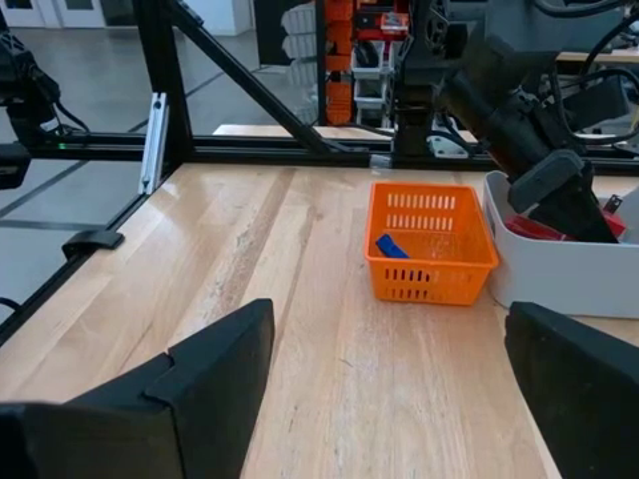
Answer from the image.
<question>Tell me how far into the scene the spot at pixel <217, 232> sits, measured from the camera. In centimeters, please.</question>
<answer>49.9 centimeters</answer>
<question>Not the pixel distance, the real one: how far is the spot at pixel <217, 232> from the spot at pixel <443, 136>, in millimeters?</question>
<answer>359 millimeters</answer>
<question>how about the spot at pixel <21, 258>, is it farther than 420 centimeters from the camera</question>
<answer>no</answer>
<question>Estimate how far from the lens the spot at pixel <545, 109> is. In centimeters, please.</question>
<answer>34.0 centimeters</answer>
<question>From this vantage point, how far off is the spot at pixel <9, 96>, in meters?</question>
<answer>0.642 meters</answer>
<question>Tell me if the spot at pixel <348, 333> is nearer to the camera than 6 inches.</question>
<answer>no</answer>
